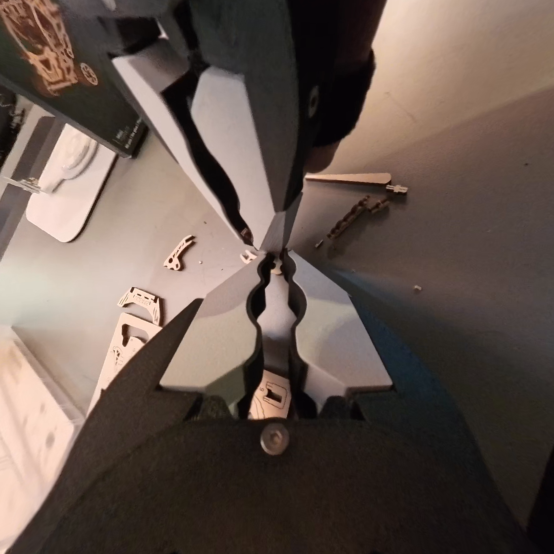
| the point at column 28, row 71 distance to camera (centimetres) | 18.4 |
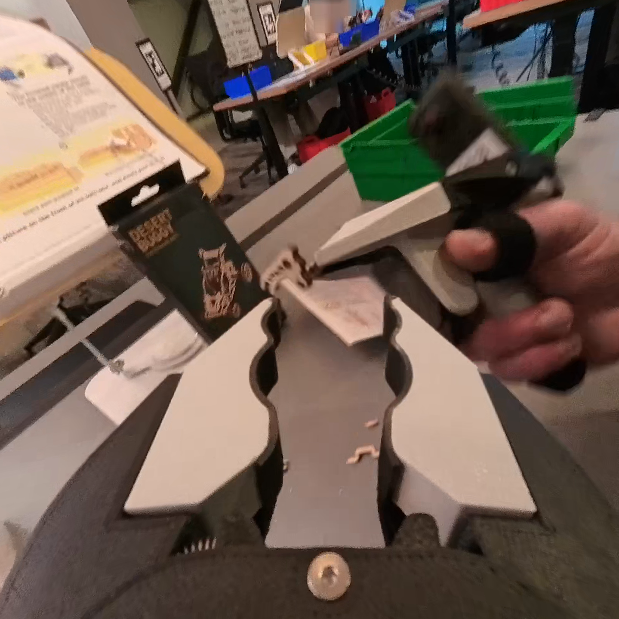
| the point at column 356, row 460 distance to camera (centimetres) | 26.6 |
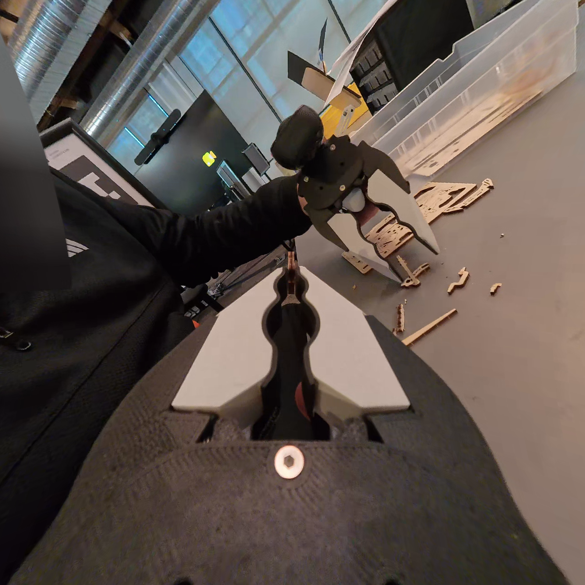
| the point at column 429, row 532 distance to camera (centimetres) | 4.1 |
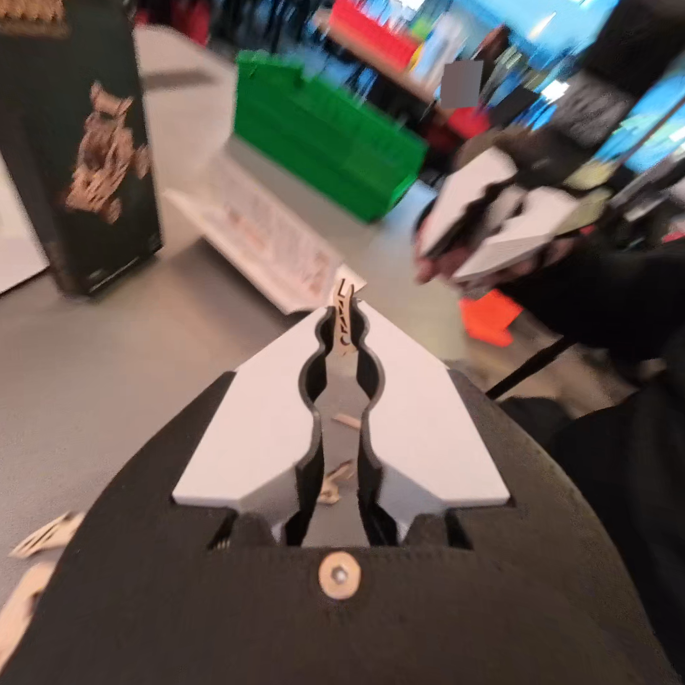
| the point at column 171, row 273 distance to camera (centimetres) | 30.5 |
